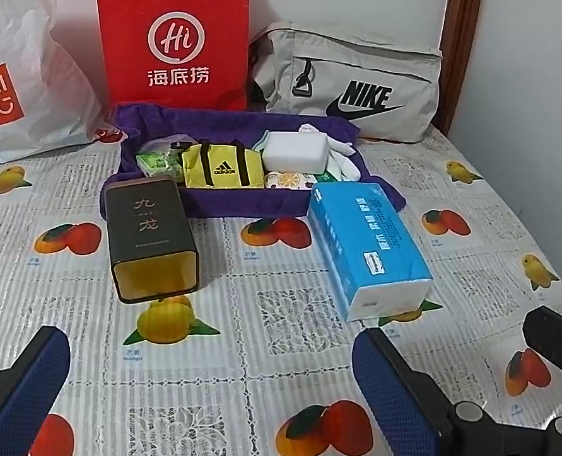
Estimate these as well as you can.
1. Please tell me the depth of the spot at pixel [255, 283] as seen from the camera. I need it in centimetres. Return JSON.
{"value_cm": 39.7}
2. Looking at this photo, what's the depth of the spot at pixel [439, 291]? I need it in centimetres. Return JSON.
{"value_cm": 42.5}
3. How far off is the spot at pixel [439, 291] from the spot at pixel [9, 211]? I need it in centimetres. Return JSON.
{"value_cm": 54.7}
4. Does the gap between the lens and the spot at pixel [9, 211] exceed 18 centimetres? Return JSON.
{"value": true}
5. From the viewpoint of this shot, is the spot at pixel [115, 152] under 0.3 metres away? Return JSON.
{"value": false}
